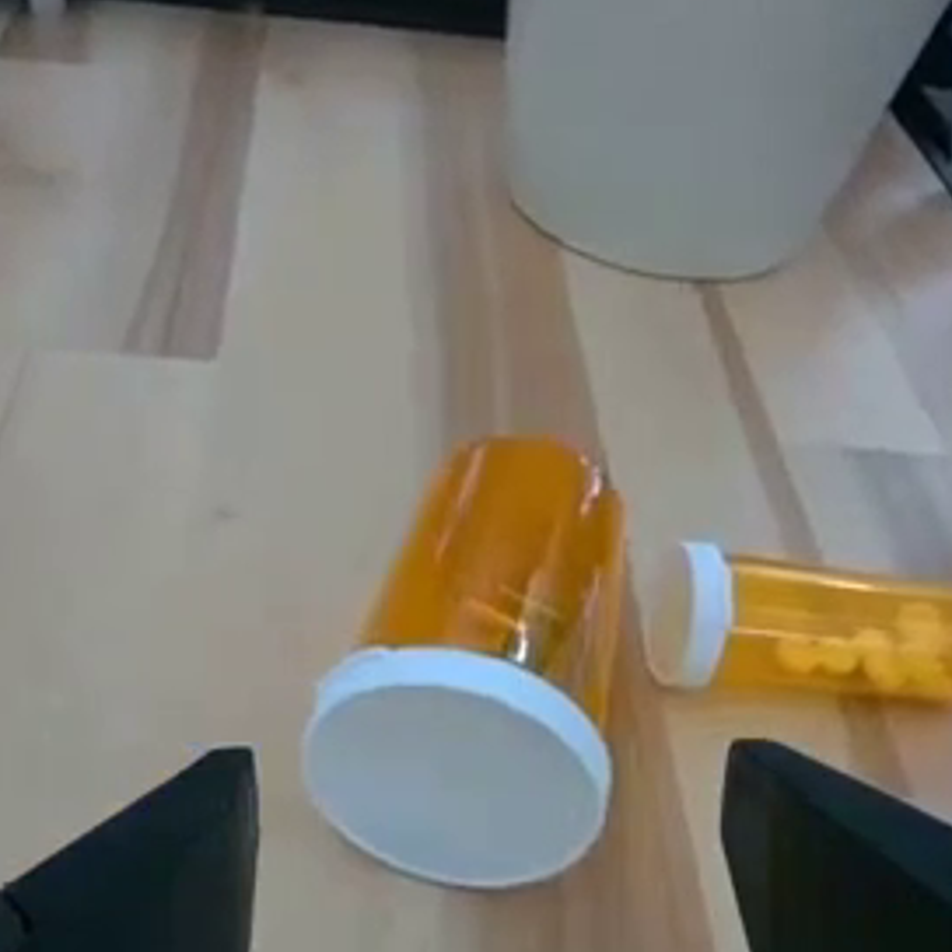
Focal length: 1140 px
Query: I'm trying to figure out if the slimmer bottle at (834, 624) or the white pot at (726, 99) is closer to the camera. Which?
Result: The slimmer bottle.
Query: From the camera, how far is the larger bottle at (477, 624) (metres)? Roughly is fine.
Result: 0.17 metres.
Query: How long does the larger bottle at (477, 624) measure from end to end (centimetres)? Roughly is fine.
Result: 8 centimetres.
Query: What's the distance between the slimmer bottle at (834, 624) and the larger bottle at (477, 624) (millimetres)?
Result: 79 millimetres.
